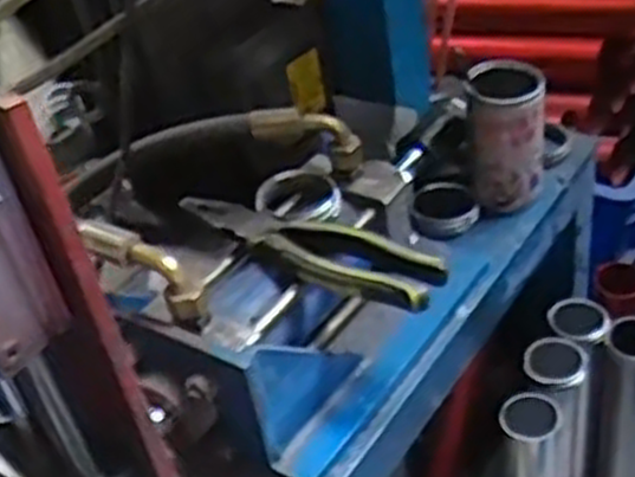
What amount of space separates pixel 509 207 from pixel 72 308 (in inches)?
17.39

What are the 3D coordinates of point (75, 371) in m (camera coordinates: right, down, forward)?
(-0.113, 0.063, 0.461)

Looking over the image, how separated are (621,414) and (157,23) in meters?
0.557

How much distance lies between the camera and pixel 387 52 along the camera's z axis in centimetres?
79.0

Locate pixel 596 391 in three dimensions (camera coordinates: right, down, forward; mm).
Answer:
(262, 143, 853)

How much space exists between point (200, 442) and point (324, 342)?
119 millimetres

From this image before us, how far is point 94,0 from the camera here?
2.592 feet

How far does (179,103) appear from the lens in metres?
0.826

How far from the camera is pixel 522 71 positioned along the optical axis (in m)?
0.754

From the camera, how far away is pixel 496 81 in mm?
763

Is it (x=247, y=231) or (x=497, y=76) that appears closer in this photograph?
(x=247, y=231)

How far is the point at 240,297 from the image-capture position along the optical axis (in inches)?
24.97

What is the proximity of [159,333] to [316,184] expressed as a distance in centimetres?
17.0

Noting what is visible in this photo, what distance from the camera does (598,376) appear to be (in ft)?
2.774

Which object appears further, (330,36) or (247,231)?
(330,36)

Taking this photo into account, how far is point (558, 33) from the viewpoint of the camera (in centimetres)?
104.0

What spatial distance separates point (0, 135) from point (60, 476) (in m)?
0.198

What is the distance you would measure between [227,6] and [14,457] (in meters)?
0.464

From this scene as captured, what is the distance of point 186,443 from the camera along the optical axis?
2.015 feet

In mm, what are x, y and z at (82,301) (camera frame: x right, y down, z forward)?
(-103, 29, 437)
